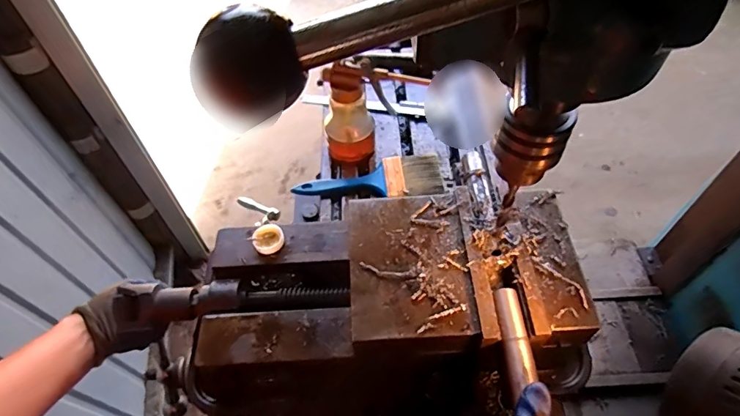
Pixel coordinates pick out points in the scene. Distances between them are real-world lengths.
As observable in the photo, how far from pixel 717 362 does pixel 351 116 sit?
46.5 centimetres

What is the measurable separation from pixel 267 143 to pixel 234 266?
1347mm

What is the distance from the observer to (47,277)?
87.4cm

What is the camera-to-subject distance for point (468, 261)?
43.1 cm

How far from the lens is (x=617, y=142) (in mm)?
1774

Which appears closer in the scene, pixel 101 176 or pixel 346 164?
pixel 346 164

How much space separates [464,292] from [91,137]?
1.031m

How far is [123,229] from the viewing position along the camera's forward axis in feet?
4.199

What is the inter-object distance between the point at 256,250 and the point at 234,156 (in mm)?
1422

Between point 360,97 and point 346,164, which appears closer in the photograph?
point 360,97

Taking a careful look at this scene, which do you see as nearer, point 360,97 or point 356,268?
point 356,268

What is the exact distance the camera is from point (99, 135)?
1101mm

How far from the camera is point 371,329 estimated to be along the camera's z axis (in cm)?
40.1

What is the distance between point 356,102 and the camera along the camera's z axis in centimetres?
58.6

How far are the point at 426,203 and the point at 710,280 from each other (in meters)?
0.413

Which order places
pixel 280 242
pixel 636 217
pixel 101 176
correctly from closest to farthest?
pixel 280 242 → pixel 101 176 → pixel 636 217

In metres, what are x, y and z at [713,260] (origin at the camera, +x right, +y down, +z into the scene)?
(0.440, 0.067, 0.596)

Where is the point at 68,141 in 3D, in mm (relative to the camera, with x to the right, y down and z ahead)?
(-692, -152, 1069)

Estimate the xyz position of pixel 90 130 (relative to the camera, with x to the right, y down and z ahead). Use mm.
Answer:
(-648, -179, 1078)

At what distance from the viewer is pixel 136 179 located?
1250 mm

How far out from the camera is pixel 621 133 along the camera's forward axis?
176.5 centimetres

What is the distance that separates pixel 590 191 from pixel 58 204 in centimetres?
155.4

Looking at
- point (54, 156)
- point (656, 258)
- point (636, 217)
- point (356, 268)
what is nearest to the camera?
point (356, 268)
